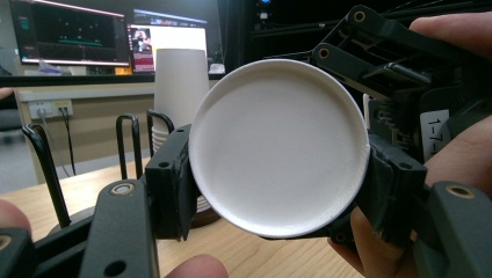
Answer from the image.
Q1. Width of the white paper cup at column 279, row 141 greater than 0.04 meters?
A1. yes

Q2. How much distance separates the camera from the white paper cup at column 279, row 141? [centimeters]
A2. about 8.9 centimeters

